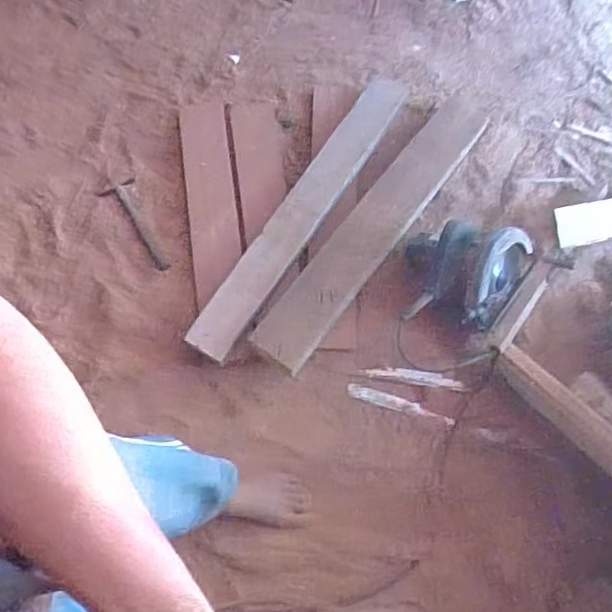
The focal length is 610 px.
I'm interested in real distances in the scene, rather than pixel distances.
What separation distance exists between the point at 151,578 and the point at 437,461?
891 mm

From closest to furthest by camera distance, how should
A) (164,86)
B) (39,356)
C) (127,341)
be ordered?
(39,356) → (127,341) → (164,86)

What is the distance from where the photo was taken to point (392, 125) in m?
1.277

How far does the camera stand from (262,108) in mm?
1365

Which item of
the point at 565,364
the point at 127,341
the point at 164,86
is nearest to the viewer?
the point at 565,364

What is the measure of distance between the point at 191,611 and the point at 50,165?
4.120 feet

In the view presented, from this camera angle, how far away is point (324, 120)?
130.5 centimetres

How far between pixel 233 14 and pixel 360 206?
577mm

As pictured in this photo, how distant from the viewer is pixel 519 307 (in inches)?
44.02

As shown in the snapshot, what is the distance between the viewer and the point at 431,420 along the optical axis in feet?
3.883

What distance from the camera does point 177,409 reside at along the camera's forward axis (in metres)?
1.237

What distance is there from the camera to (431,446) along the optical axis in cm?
118.0

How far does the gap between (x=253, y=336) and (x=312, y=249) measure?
0.670 feet

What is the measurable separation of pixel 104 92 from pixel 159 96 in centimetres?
15.7

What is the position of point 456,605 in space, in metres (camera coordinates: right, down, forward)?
(0.265, 0.527, 1.079)

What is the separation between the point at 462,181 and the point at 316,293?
0.384m

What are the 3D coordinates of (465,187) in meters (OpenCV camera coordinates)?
(0.322, -0.239, 1.235)

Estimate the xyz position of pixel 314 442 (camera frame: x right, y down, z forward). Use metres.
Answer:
(0.017, 0.272, 1.214)

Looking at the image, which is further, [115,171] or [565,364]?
[115,171]

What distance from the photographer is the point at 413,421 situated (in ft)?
3.908

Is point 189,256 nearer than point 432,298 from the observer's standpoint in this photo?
No

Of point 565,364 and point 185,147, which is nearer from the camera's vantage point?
point 565,364

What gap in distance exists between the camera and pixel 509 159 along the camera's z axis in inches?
48.86
